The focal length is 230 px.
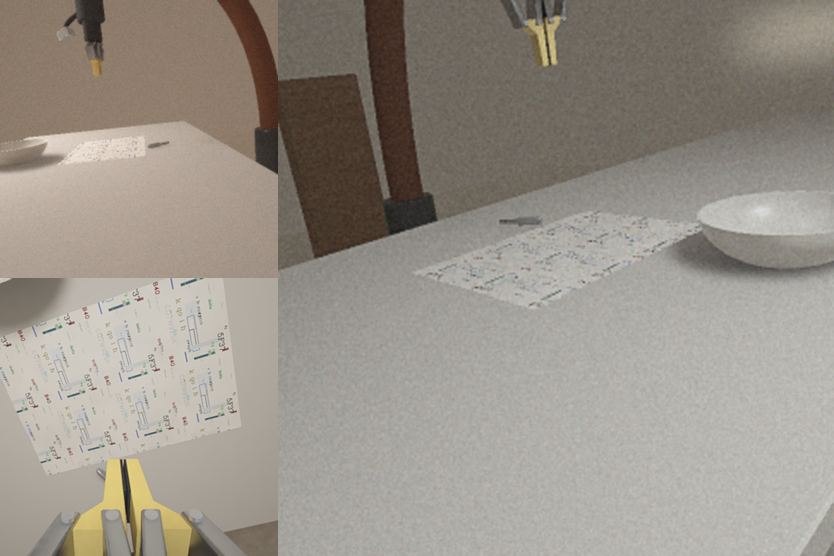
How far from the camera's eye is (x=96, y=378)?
30.7 cm

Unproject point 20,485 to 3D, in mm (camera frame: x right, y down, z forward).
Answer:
(-192, 112, 357)

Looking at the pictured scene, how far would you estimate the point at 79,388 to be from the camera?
0.31 m

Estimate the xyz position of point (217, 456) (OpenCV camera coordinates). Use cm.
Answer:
(11.3, 5.9, 36.7)

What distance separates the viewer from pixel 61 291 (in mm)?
266

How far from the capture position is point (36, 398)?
12.14 inches

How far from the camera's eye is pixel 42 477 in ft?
1.17

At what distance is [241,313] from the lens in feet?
0.98

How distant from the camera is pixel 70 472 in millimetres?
356

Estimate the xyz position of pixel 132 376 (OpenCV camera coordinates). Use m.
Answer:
(-0.010, -0.053, 0.311)

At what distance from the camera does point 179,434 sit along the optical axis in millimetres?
348

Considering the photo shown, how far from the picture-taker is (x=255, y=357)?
0.32 m
